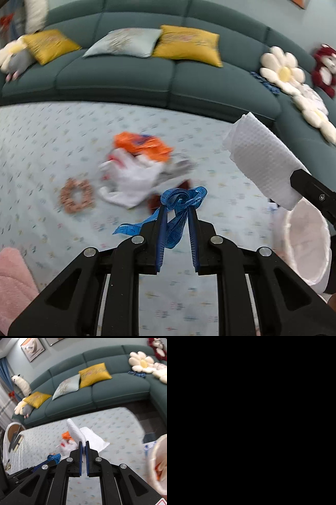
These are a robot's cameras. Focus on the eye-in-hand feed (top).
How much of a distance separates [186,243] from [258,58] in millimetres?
1441

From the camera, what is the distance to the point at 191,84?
723 mm

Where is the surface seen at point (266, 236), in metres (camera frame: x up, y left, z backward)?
(-0.155, -0.216, -0.280)

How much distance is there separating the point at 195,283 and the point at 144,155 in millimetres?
256

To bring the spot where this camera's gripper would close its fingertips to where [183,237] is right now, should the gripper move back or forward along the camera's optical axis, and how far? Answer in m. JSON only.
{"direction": "forward", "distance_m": 0.137}

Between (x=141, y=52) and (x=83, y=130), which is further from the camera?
(x=141, y=52)

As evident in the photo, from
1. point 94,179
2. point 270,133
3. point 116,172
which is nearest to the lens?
point 270,133

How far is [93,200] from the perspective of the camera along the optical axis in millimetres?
278

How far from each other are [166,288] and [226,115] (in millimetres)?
875

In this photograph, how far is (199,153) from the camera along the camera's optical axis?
0.379 metres

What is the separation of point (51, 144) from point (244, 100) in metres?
0.892

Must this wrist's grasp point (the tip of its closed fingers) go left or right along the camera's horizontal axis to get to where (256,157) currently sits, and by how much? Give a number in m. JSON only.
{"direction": "right", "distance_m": 0.074}

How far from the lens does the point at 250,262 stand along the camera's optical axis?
6.3cm

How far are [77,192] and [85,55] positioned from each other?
2.962 feet

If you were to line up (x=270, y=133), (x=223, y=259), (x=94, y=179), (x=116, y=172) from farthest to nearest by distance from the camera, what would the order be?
(x=94, y=179), (x=116, y=172), (x=270, y=133), (x=223, y=259)

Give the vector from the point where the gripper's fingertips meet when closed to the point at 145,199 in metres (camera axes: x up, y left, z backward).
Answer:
(-0.025, 0.050, -0.165)

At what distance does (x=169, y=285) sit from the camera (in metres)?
0.216

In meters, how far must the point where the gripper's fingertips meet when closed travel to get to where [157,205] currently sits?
0.132

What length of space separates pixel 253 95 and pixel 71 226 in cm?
98.4

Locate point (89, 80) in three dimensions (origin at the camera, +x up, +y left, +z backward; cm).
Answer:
(46.7, 43.0, -68.4)

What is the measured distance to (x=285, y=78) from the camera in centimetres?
93.6

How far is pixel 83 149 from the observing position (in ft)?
1.104

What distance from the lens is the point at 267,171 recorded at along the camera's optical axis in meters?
0.125

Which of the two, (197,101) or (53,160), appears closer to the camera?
(53,160)

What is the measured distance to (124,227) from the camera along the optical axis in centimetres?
14.0

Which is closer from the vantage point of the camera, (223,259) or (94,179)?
(223,259)

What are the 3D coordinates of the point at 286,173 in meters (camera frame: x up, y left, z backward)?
(-0.005, -0.103, -0.111)
